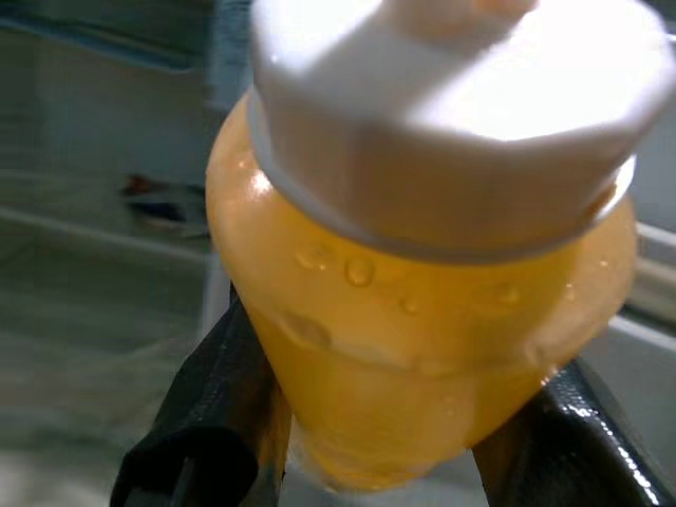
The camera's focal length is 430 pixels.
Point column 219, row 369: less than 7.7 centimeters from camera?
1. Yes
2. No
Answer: 1. Yes
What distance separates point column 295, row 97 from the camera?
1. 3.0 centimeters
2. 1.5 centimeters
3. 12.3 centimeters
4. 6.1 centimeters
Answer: 4. 6.1 centimeters
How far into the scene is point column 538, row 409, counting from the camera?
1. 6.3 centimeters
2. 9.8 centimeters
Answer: 1. 6.3 centimeters
